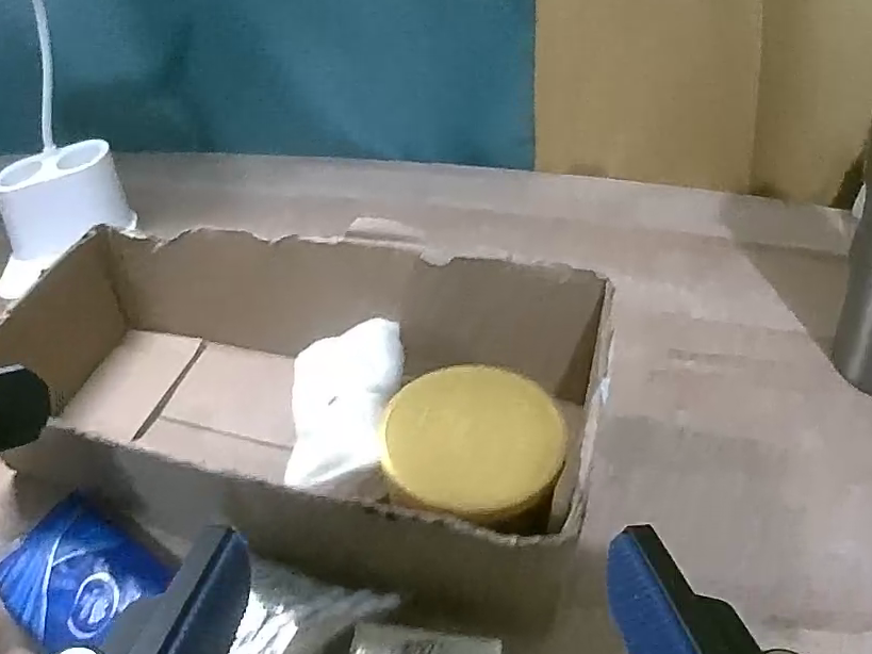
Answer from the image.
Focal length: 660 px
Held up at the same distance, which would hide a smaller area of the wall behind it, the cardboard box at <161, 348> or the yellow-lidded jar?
the yellow-lidded jar
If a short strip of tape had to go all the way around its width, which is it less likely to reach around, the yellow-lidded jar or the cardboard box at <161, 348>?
the cardboard box
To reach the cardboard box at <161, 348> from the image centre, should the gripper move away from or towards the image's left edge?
towards
